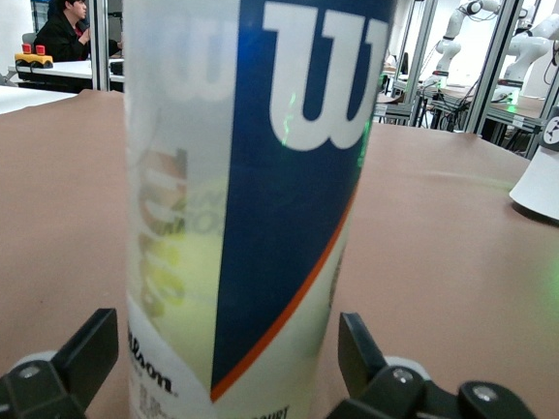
how much do we translate the arm in the plane perpendicular to the gripper's axis to target the can @ (254, 50)
A rough figure will do.
Answer: Right 1 cm / up 10 cm.
Quick one: depth of the can @ (254, 50)? A rough figure will do.
Answer: ~8 cm.
